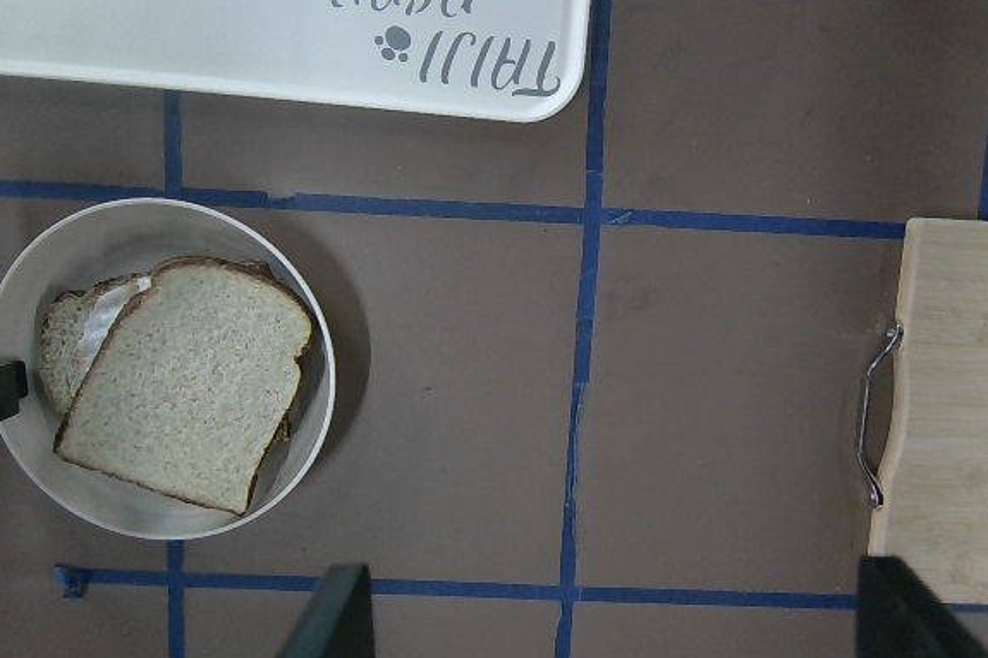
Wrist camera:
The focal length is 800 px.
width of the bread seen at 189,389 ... 0.101 meters
